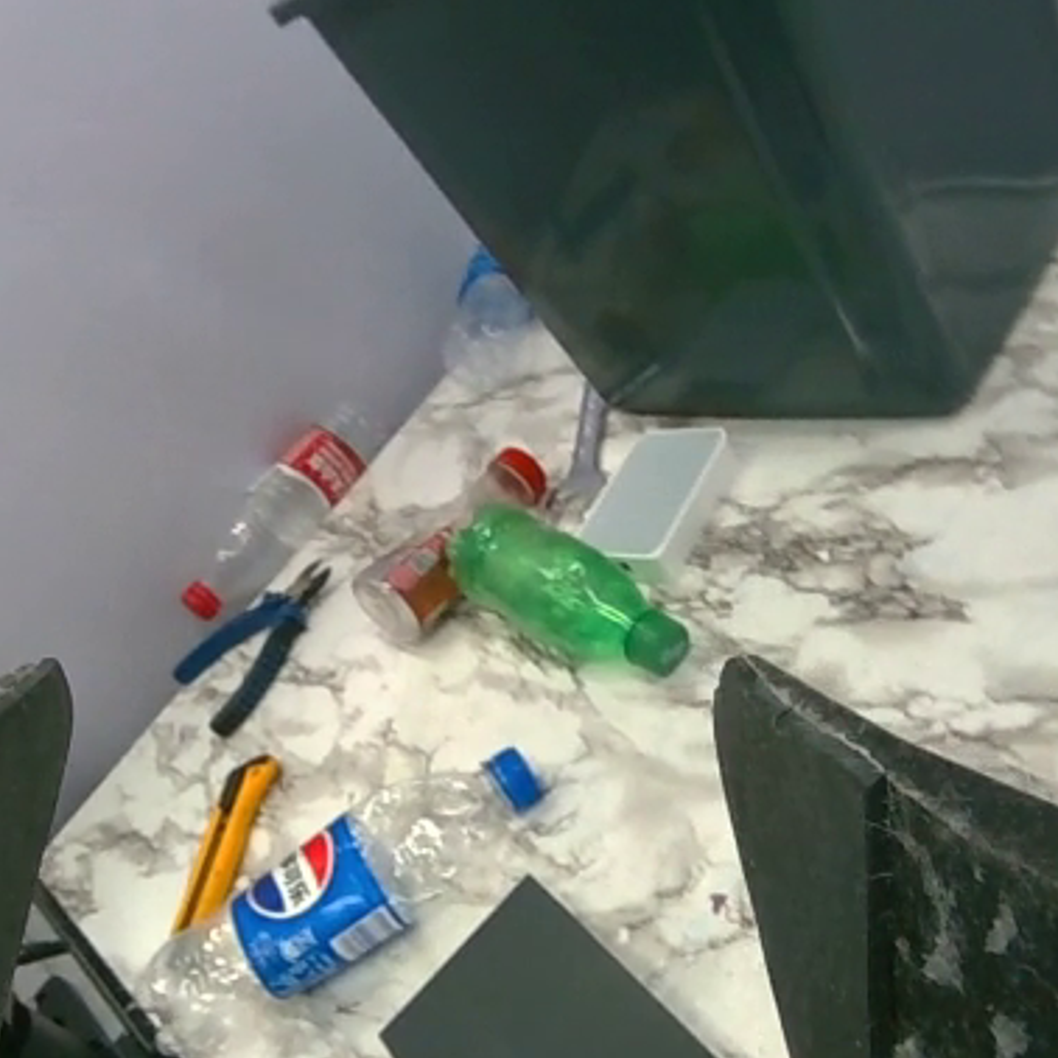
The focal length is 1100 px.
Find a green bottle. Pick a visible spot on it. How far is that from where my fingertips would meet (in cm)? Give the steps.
Where the fingertips would meet: pixel (388, 684), depth ~ 14.9 cm
Green bottle: pixel (538, 575), depth ~ 61.0 cm
Forward = object depth - fingertip depth = 61.0 - 14.9 = 46.1 cm
Right of the fingertips ~ 6.5 cm
Down from the fingertips ~ 0.0 cm
Total distance = sqrt(forward**2 + right**2 + down**2) = sqrt(46.1**2 + 6.5**2 + 0.0**2) = 46.6 cm
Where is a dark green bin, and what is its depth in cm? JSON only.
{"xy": [743, 104], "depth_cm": 48.0}
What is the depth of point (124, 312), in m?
0.851
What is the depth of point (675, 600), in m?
0.610
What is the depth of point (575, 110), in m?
0.536
